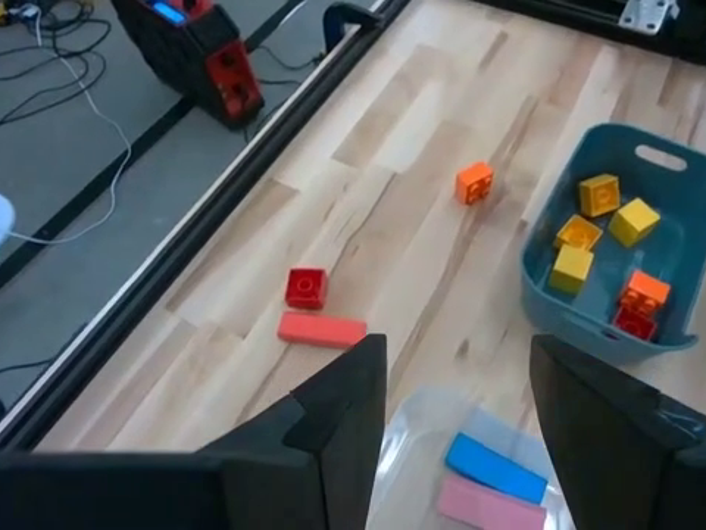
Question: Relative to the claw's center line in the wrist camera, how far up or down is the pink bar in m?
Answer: 0.230 metres down

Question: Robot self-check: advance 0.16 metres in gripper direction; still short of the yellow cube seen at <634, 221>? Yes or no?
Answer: Yes

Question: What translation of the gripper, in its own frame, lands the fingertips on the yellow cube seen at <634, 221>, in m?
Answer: 0.193 metres right / 0.054 metres down / 0.340 metres forward

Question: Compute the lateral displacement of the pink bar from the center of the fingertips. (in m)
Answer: 0.028 metres right

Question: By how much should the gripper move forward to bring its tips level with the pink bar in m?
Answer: Around 0.178 metres

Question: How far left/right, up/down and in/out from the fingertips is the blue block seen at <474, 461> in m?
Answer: 0.032 metres right / 0.205 metres down / 0.194 metres forward

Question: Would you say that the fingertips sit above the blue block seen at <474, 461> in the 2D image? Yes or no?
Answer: Yes

